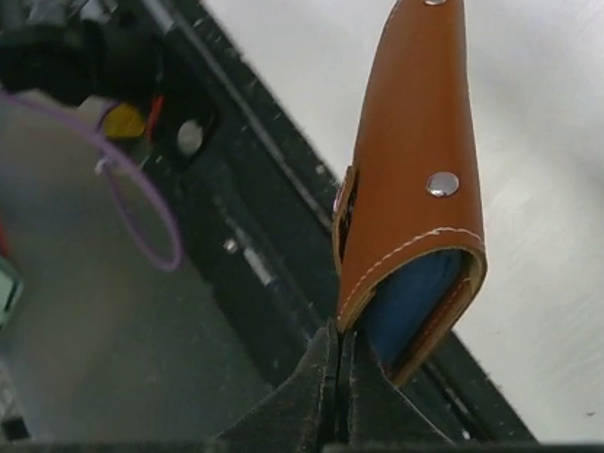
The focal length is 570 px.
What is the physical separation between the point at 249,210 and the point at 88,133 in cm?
23.0

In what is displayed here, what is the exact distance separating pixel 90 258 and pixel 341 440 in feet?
1.917

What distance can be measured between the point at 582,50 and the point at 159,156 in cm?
37.1

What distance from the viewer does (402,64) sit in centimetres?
14.8

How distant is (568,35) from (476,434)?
24.0cm

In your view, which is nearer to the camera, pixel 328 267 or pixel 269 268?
pixel 328 267

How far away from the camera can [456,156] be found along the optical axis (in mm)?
120

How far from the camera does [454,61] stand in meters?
0.143

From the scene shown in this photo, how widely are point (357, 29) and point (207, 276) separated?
23.6cm

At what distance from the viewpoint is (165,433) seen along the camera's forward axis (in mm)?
542

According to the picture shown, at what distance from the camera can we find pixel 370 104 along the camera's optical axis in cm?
15.2

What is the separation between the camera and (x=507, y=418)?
1.067 feet

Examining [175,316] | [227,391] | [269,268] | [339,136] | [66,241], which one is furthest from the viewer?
[66,241]

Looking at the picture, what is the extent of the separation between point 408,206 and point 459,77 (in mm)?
44

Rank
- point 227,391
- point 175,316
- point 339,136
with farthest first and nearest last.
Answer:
point 175,316
point 227,391
point 339,136

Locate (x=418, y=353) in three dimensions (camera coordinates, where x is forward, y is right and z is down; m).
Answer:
(0.135, 0.028, 0.031)

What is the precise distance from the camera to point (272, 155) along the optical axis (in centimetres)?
45.0

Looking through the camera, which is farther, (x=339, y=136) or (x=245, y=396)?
(x=245, y=396)

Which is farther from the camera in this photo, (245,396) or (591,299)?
(245,396)

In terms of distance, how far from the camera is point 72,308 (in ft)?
2.128

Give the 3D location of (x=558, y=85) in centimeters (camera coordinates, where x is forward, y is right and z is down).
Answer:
(30.5, 14.1, -7.8)

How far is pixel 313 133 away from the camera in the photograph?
1.377 feet

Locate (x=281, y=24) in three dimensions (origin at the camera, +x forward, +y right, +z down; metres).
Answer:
(0.441, -0.014, -0.151)
